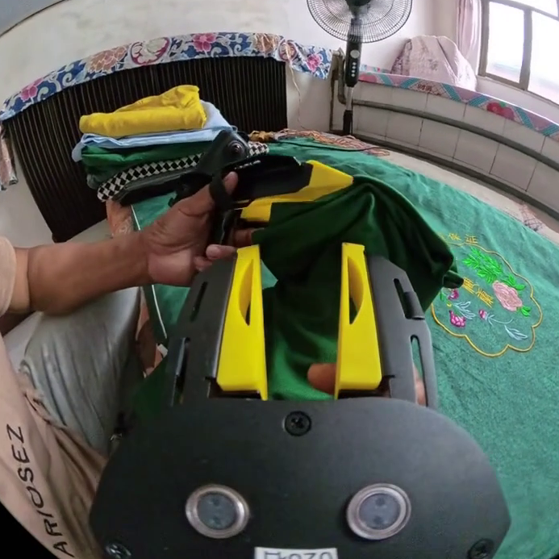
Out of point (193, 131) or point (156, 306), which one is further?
point (193, 131)

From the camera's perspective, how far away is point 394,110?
1330mm

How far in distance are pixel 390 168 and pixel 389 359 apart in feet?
3.153

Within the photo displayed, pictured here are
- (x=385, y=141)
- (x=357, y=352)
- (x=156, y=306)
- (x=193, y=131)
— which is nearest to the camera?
(x=357, y=352)

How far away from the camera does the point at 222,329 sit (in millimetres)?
80

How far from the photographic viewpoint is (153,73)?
2.639ft

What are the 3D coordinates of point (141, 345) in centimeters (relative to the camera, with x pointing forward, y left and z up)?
(41.9, 28.5, -14.0)

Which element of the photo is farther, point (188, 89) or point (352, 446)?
point (188, 89)

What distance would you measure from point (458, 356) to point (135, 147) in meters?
1.007

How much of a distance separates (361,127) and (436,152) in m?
0.723

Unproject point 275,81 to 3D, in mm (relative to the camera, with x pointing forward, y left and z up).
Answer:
(1177, 67, 1334)

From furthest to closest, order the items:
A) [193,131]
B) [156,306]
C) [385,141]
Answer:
[385,141]
[193,131]
[156,306]

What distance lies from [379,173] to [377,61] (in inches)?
93.46

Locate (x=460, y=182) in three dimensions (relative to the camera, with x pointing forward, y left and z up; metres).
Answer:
(0.769, -0.830, 0.429)

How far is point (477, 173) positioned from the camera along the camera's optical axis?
112.0 centimetres

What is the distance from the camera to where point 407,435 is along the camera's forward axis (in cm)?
4.3

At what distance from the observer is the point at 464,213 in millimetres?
554

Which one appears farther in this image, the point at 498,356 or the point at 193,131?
the point at 193,131

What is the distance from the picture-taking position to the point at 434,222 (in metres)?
0.554

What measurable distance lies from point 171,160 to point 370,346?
88.9 centimetres

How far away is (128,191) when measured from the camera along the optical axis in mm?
732

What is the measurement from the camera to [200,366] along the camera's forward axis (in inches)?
2.74

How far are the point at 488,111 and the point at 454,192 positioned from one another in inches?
42.04
